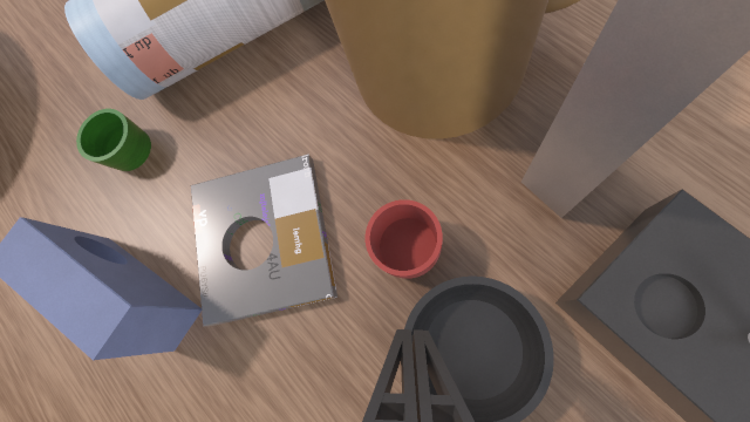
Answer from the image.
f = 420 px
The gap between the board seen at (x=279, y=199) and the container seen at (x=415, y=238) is 0.9 in.
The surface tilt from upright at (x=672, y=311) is 90°.
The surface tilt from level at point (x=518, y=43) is 90°.
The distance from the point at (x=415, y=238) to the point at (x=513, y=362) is 2.7 in.
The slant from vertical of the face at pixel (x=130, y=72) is 16°.
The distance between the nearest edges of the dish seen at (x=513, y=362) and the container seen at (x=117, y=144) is 6.7 in.
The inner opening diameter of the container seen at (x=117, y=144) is 1.0 in.
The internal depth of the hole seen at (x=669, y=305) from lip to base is 0.2 in.
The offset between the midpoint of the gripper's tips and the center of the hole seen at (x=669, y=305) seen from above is 3.5 in.
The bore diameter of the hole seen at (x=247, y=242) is 1.1 in.
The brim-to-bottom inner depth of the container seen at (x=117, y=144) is 0.6 in.
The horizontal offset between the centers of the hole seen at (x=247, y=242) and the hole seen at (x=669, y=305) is 7.0 in.
